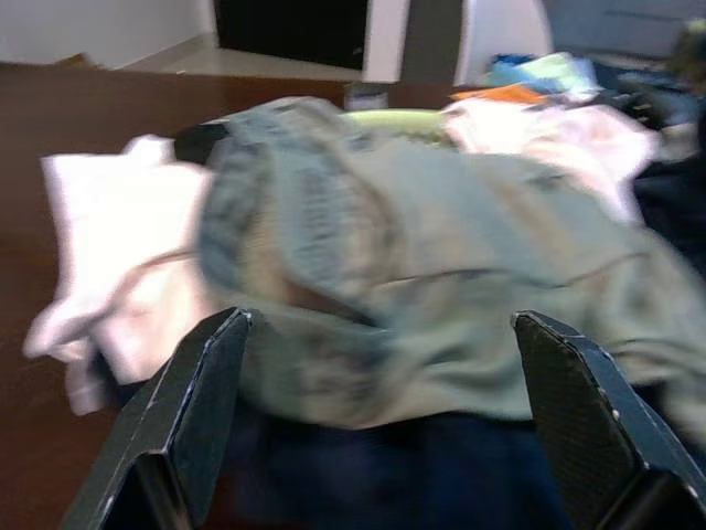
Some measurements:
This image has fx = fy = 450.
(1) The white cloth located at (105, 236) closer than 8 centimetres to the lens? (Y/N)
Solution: N
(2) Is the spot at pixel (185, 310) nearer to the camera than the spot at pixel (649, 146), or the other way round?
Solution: the spot at pixel (185, 310)
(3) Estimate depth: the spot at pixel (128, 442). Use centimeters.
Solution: 6.8 centimetres
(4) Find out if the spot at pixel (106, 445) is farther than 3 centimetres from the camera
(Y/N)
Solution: Y
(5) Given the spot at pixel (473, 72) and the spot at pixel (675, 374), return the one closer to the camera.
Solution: the spot at pixel (675, 374)
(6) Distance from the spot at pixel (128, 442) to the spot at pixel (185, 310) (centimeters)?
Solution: 9.5 centimetres
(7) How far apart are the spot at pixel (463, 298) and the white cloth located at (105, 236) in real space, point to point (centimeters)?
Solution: 14.6 centimetres
